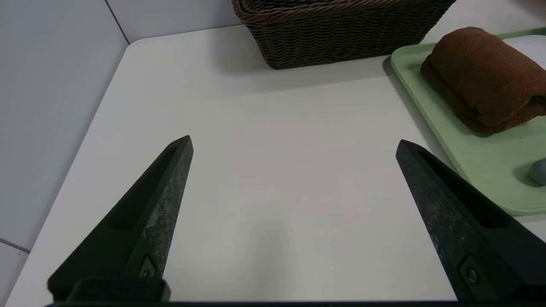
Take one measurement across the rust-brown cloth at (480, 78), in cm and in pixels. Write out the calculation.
Real span ≈ 12.8 cm
Edge pixels: (435, 46), (534, 117)
Span in the image = sqrt((534 - 435)^2 + (117 - 46)^2) = 122 px
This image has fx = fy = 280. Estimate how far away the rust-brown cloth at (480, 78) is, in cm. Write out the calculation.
Distance from the camera = focal length * real span / span in the image = 280 * 12.8 / 122 = 29.4 cm
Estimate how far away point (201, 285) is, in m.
0.233
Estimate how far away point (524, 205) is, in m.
0.245
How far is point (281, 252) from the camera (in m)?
0.244
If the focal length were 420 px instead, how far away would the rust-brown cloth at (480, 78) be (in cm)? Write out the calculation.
Distance from the camera = focal length * real span / span in the image = 420 * 12.8 / 122 = 44.1 cm
